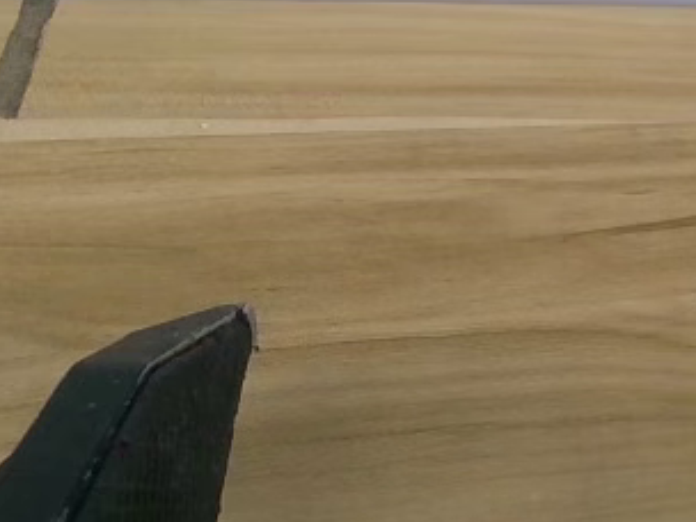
Prompt: the camera and the surface at column 406, row 399 more than 80 millimeters apart? Reply YES or NO.
Response: YES

Prompt: The surface at column 255, row 227 closer than the surface at column 438, row 424? Reply YES or NO.
Response: NO

Prompt: Is the surface at column 81, row 388 less than 200 millimeters out from the lens? Reply YES or NO.
Response: YES

